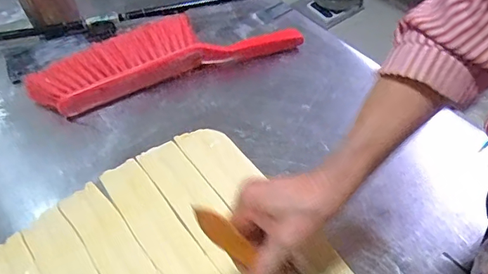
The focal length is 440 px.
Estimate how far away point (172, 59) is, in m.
0.625
